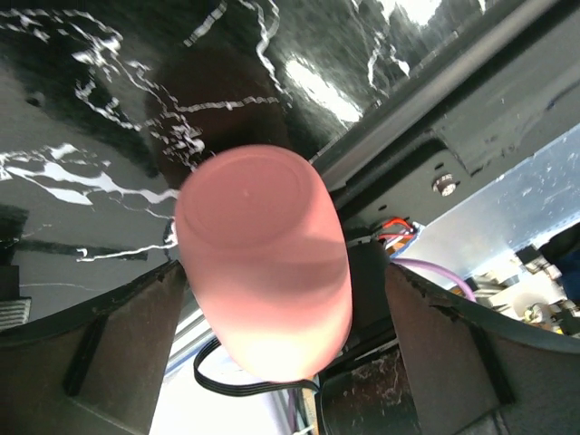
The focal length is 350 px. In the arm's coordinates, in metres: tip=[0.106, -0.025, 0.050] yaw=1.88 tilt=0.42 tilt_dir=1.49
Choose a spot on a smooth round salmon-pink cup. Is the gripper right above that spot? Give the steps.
Smooth round salmon-pink cup: at (263, 248)
Spot straight below the gripper: (253, 189)
Error right in the image ~ -0.011 m (measured parallel to the ground, though from here the point appears right of the landing spot)
Error up in the image ~ 0.036 m (measured parallel to the ground, though from here the point appears below the landing spot)
Image right, in the arm's axes = (cos(yaw), sin(yaw)) = (cos(1.88), sin(1.88)) = (-0.304, 0.953)
Image up, in the arm's axes = (-sin(yaw), cos(yaw)) = (-0.953, -0.304)
Move = error right * image right + error up * image up = -0.011 * (-0.304, 0.953) + 0.036 * (-0.953, -0.304) = (-0.031, -0.021) m
Target = tip + move = (0.106, -0.025) + (-0.031, -0.021) = (0.075, -0.046) m
Distance to move = sqrt((-0.031)**2 + (-0.021)**2) = 0.037 m
Lined up (within 0.02 m)? 0.037 >= 0.02, so no
